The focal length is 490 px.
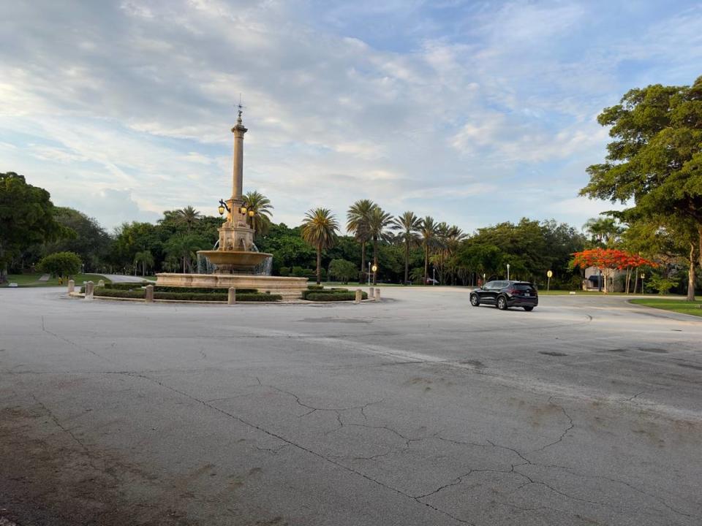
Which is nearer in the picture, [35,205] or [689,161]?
[689,161]

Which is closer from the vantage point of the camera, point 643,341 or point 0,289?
point 643,341

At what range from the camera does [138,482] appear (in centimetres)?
363

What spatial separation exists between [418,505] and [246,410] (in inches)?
102

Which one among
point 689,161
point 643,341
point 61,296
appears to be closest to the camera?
point 643,341

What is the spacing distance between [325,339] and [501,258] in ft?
217

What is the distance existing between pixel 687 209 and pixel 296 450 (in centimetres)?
3097

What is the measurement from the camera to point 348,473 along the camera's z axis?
3.86 m

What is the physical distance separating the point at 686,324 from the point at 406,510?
21436 millimetres

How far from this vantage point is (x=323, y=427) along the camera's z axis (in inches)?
194

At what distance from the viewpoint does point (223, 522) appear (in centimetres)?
311

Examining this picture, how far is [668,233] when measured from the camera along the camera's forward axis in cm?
3969

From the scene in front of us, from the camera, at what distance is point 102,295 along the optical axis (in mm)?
26000

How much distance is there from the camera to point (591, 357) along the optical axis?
9.87m

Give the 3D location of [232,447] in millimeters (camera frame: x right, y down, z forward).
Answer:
(-1058, 1644, 4336)

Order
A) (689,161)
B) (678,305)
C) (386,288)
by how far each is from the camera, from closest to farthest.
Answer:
(689,161)
(678,305)
(386,288)

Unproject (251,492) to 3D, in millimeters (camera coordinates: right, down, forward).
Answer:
(-712, 1652, 3498)

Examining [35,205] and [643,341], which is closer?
[643,341]

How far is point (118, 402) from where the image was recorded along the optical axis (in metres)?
5.62

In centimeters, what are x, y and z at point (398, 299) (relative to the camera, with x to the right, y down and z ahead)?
(335, 253, 3406)

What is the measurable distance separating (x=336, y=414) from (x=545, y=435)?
2184 mm

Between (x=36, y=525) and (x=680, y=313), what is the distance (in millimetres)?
32086

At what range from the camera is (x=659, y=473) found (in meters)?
4.00
